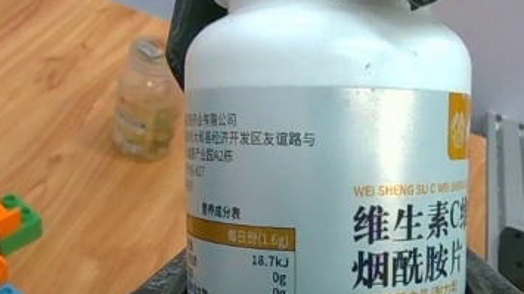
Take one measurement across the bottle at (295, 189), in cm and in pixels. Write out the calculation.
True size ≈ 4.5 cm
Opposite edges: (188, 189), (467, 189)
Size in pixels = 467 - 188 = 279 px
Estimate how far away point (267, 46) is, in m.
0.092
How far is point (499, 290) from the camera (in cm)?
11.2
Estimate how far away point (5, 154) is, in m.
0.498
